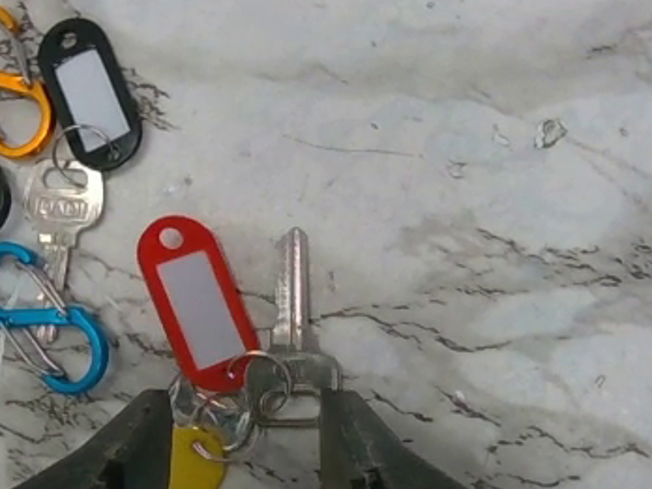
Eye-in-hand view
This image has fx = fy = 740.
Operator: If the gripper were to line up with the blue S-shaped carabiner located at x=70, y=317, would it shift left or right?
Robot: Confirmed: left.
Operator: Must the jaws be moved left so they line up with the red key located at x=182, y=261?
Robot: yep
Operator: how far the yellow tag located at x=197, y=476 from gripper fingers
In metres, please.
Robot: Roughly 0.052 metres.
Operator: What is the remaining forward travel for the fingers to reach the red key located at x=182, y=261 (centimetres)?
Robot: Around 5.5 centimetres to go.
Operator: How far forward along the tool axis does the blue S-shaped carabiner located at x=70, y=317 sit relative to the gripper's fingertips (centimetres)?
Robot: Close to 4.6 centimetres.
